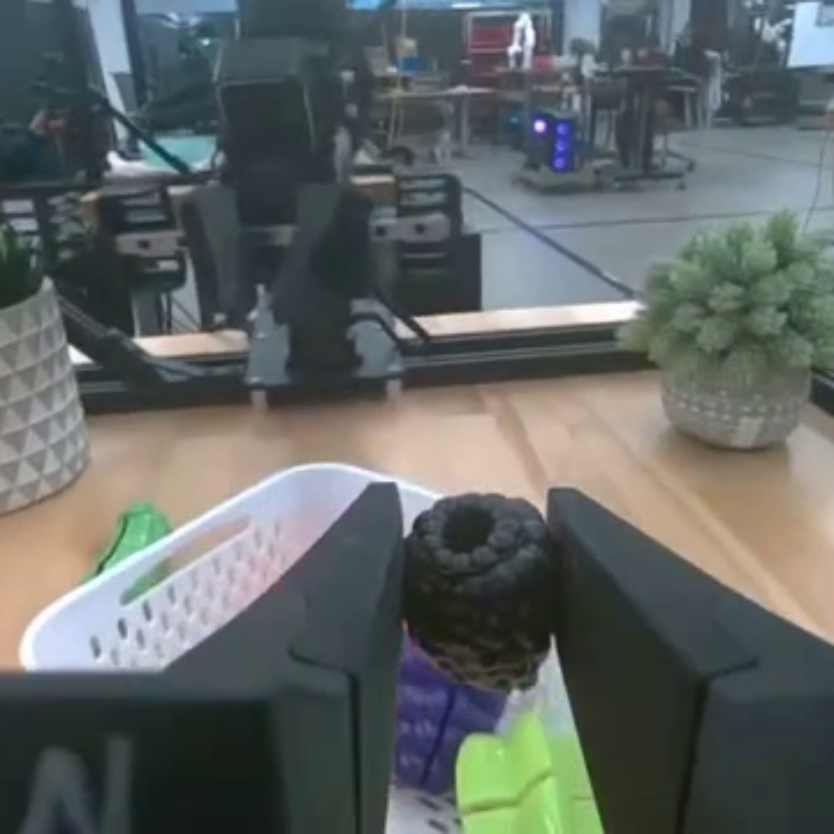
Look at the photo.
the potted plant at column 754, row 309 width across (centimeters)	14.5
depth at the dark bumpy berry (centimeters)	8.9
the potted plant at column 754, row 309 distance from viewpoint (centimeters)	45.6
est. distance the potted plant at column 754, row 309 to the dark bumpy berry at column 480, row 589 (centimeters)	43.1
